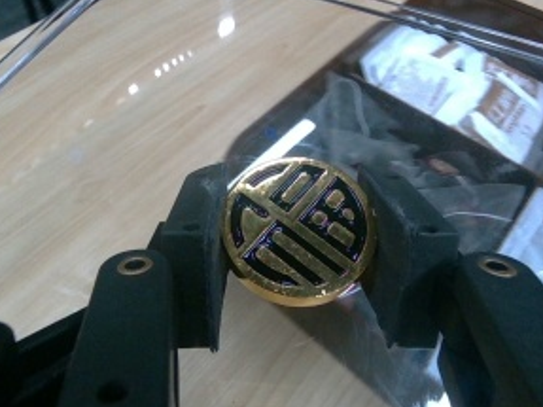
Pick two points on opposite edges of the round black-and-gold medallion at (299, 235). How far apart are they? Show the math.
True size ≈ 3.3 cm
Opposite edges: (299, 159), (299, 305)
Size in pixels = 305 − 159 = 146 px
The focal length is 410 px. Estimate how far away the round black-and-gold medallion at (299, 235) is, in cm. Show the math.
Depth = focal length × true size / size in pixels = 410 × 3.3 / 146 = 9.3 cm
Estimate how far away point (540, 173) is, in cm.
21.0
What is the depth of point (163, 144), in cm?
28.7
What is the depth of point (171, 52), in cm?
34.3
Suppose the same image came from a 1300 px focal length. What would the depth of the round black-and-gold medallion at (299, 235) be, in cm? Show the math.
Depth = focal length × true size / size in pixels = 1300 × 3.3 / 146 = 29.4 cm
